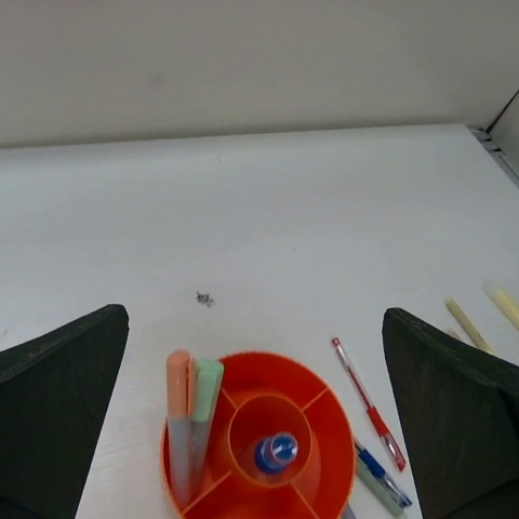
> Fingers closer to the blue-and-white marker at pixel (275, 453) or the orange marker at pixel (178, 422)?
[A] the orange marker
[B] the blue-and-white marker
[B]
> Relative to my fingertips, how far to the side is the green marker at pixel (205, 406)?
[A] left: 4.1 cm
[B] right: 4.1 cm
[A]
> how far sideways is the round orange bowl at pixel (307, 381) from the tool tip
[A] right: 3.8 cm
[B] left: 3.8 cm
[A]
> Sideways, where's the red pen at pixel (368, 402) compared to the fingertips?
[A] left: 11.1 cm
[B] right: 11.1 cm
[B]
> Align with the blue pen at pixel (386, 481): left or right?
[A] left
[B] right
[B]
